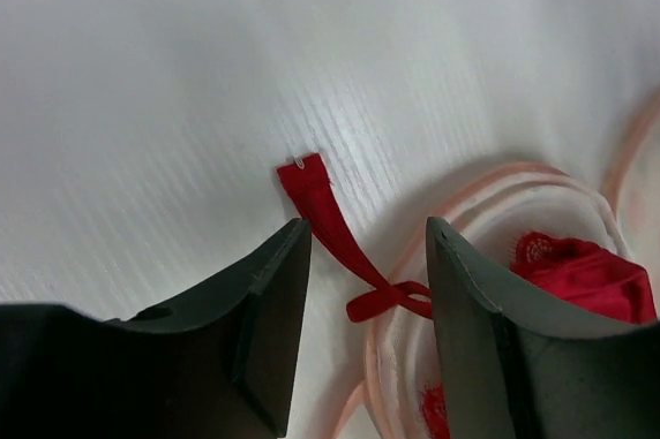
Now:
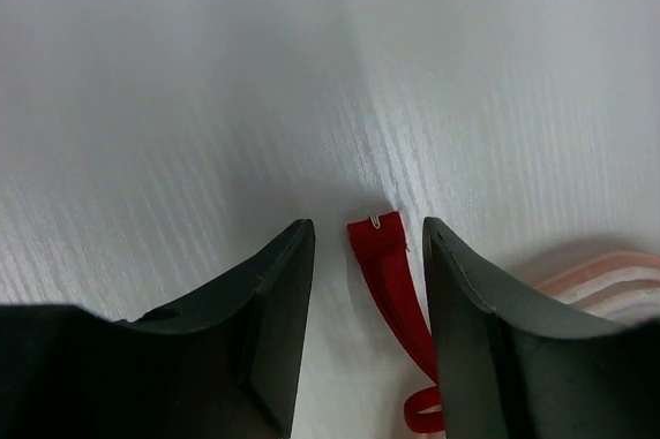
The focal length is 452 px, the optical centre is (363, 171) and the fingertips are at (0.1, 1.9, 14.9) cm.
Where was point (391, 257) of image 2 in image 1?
[318, 191]
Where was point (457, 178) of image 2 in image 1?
[364, 120]
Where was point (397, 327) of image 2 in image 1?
[331, 246]
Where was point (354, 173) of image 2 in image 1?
[277, 127]
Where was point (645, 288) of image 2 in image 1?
[531, 187]
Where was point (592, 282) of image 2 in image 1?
[488, 188]
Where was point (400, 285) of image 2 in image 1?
[329, 212]
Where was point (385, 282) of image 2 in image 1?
[316, 212]
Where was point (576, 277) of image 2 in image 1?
[474, 187]
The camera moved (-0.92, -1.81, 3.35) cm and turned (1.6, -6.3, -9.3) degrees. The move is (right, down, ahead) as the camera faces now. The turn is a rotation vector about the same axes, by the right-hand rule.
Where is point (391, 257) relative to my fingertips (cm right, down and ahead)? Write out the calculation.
Same point in image 1: (318, 191)
Lens distortion: small
With the camera's turn undone = (318, 191) rotated by (-1.6, 6.3, 9.3) degrees = (364, 200)
Parallax in y = 200 - 257 = -57 px
Pixels from centre = 200 - 171 = 29 px
Depth = (focal length · move down - pixels from centre · move ahead) / parallax = (452 · (-1.81) - 29 · 3.35) / (-57) = (-818.12 - 97.15) / (-57) = -915.27 / (-57) = 16.1 cm
Right of the camera = (x - centre x) · depth / focal length = (391 - 363) · 16.1 / 452 = 1.0 cm
Down from the camera = (y - centre y) · depth / focal length = (257 - 171) · 16.1 / 452 = 3.1 cm
From the fingertips = (right, down, depth) - fingertips = (1.0, 3.1, 16.1) - (0.1, 1.9, 14.9) = (0.9, 1.2, 1.2) cm
Between the fingers? maybe
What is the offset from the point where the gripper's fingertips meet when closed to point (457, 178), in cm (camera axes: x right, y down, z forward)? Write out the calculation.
Same point in image 1: (364, 120)
Lens distortion: small
With the camera's turn undone = (364, 120) rotated by (-1.6, 6.3, 9.3) degrees = (421, 137)
Parallax in y = 137 - 178 = -41 px
Pixels from centre = 137 - 171 = -34 px
Depth = (focal length · move down - pixels from centre · move ahead) / parallax = (452 · (-1.81) - (-34) · 3.35) / (-41) = (-818.12 - (-113.9)) / (-41) = -704.22 / (-41) = 17.2 cm
Right of the camera = (x - centre x) · depth / focal length = (457 - 363) · 17.2 / 452 = 3.6 cm
Down from the camera = (y - centre y) · depth / focal length = (178 - 171) · 17.2 / 452 = 0.3 cm
From the fingertips = (right, down, depth) - fingertips = (3.6, 0.3, 17.2) - (0.1, 1.9, 14.9) = (3.5, -1.6, 2.3) cm
Between the fingers? no
